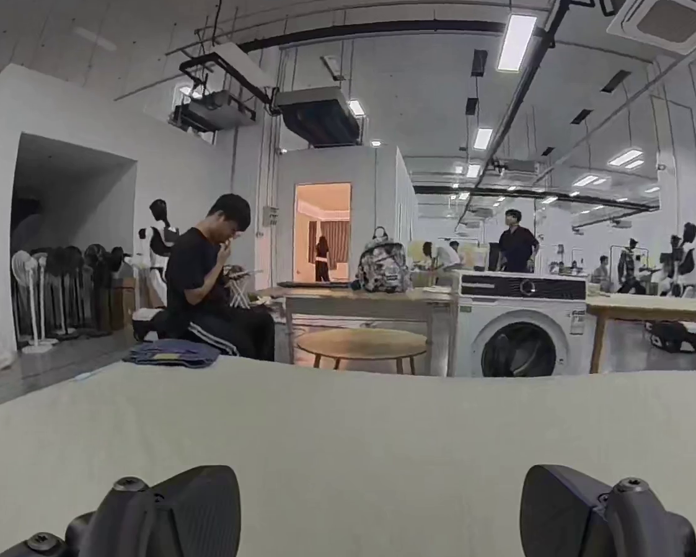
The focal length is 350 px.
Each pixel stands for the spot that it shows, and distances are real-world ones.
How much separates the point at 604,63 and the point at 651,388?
7728 millimetres

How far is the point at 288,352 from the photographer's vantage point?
80.50 inches

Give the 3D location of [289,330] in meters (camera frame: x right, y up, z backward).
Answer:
(-0.328, -0.290, -1.946)

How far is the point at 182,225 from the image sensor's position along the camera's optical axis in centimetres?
536.7

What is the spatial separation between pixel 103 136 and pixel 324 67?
16.535ft

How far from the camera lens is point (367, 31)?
3.589 m

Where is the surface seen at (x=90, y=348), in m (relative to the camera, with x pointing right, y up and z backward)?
(-2.861, -0.700, -3.199)

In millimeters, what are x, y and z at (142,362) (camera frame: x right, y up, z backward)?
(-612, -236, -918)

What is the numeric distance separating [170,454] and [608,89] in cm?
956.3

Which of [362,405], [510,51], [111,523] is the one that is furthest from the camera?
[510,51]

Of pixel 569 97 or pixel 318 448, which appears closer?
pixel 318 448

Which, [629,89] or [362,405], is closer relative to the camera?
[362,405]

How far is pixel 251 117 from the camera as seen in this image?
588.6 cm

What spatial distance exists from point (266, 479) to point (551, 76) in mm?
8626

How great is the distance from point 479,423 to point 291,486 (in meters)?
0.399

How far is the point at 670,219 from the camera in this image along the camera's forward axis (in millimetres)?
4611

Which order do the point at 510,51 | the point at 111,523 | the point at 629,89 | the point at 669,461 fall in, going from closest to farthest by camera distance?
the point at 111,523 < the point at 669,461 < the point at 510,51 < the point at 629,89

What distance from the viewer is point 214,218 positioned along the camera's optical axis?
5.968 feet

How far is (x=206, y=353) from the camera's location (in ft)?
3.414

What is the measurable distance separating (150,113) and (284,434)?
20.518 feet

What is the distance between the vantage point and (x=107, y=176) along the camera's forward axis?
454.1 centimetres

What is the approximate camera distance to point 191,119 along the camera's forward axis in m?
5.486

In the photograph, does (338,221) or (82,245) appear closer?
(82,245)
